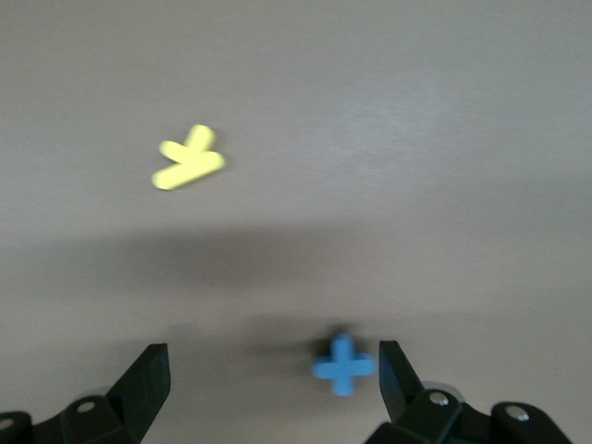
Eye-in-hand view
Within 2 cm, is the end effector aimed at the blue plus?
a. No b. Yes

a.

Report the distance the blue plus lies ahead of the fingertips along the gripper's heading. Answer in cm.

1.1 cm.

